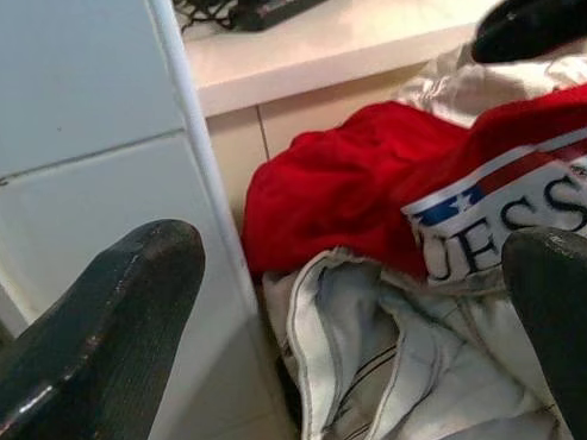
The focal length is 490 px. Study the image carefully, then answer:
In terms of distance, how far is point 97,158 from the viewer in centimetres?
24.5

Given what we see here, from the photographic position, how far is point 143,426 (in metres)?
0.077

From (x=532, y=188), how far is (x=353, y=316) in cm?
13.7

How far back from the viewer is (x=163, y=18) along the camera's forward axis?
8.76 inches

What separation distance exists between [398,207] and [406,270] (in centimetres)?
4.2

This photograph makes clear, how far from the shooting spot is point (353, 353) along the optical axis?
31.7 cm

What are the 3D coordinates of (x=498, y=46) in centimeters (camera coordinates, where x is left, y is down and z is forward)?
(-11.0, -9.3, 25.2)

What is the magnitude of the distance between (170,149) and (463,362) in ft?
0.718

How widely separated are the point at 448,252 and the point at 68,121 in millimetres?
213

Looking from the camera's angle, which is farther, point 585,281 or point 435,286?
point 435,286

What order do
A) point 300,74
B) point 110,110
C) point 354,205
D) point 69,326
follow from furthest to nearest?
1. point 300,74
2. point 354,205
3. point 110,110
4. point 69,326

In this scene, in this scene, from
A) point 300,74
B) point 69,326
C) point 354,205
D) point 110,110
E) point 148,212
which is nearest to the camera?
point 69,326

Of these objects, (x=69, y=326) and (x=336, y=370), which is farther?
(x=336, y=370)

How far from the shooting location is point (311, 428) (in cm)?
28.6

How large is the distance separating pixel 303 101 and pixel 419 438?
0.356m

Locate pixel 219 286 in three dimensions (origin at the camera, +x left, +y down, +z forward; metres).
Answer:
(0.049, 0.044, 0.329)

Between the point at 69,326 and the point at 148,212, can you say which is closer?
the point at 69,326

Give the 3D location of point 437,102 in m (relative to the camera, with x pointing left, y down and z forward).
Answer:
(-0.141, -0.114, 0.464)

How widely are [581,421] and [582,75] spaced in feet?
1.405

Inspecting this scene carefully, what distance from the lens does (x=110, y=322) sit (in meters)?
0.065

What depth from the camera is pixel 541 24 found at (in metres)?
0.234

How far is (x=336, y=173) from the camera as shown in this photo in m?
0.386

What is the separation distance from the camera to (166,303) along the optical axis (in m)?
0.084
